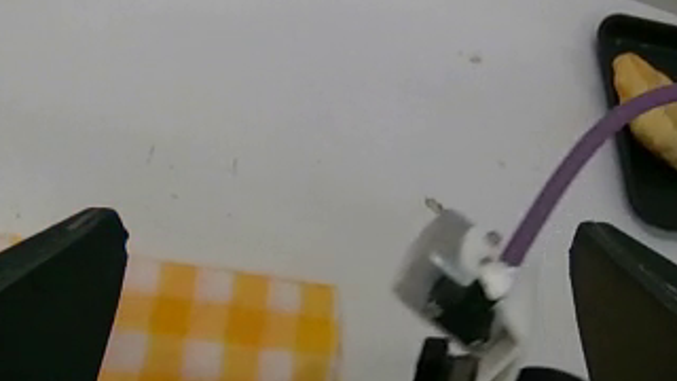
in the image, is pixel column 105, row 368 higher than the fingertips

no

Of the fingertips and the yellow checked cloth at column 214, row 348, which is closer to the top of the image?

the fingertips

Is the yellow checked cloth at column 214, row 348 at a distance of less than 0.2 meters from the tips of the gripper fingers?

no

